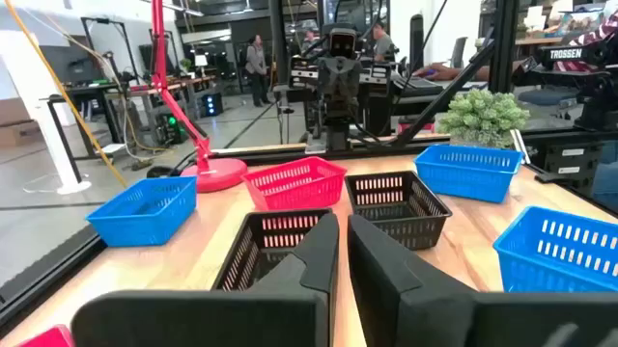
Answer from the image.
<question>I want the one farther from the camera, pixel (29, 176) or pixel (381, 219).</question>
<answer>Pixel (29, 176).</answer>
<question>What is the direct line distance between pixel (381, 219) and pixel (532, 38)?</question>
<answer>3.75 m.</answer>
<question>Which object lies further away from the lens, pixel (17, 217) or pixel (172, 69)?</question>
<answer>Pixel (172, 69).</answer>
